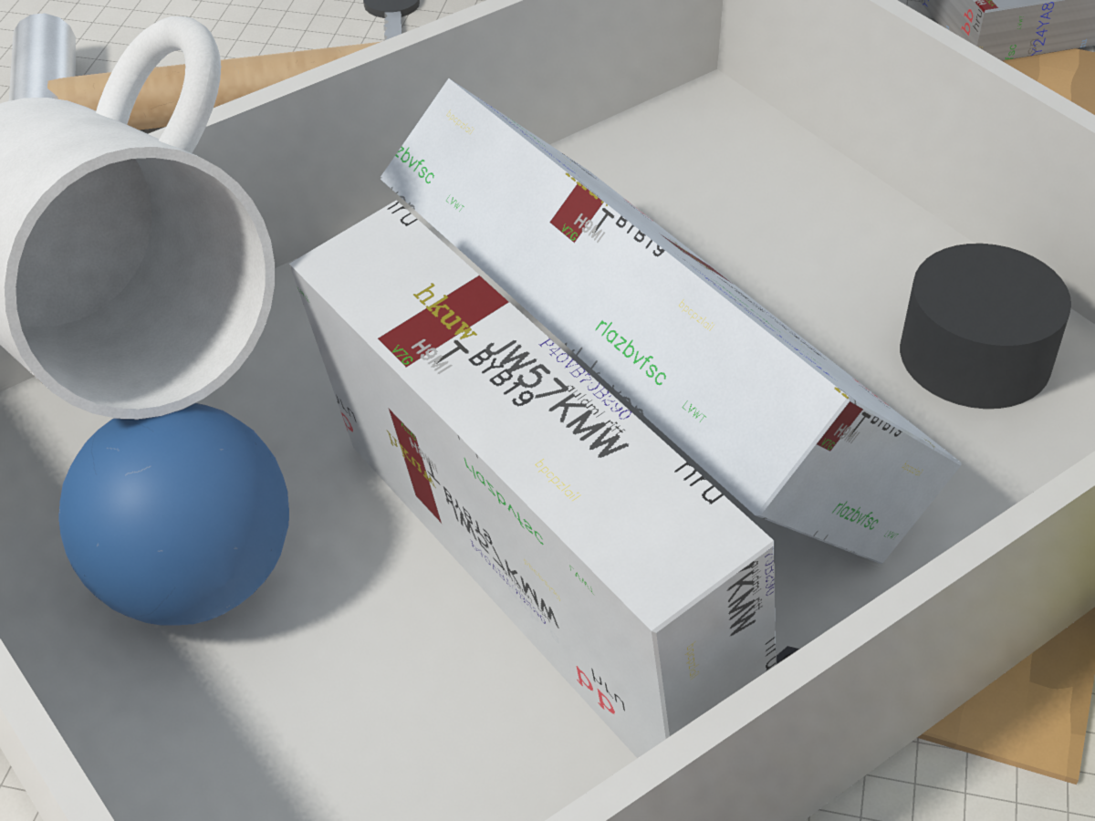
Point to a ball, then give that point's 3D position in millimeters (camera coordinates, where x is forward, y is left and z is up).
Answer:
[174, 514], at (441, 104, -29)

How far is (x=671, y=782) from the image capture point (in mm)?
367

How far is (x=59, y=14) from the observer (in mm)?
741

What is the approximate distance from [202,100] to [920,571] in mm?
235

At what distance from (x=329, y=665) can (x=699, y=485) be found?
0.140 m

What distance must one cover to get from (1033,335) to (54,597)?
32.8 cm

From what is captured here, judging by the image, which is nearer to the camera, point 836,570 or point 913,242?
point 836,570

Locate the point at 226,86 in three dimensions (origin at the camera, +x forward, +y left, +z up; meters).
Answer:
(0.662, 0.134, 0.135)

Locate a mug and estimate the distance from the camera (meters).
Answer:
[129, 242], 0.532 meters

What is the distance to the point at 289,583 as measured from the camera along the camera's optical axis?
1.629ft

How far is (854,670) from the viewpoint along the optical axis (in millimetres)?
398

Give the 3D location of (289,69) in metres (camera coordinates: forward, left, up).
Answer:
(0.665, 0.108, 0.143)

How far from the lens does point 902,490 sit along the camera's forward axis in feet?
1.562

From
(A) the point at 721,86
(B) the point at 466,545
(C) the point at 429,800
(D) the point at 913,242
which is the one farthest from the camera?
(A) the point at 721,86

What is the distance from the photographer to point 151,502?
0.440m

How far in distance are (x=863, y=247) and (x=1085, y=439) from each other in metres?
0.119

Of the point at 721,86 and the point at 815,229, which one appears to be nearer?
the point at 815,229

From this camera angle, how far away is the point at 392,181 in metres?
0.530

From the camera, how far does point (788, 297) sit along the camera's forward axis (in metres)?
0.590
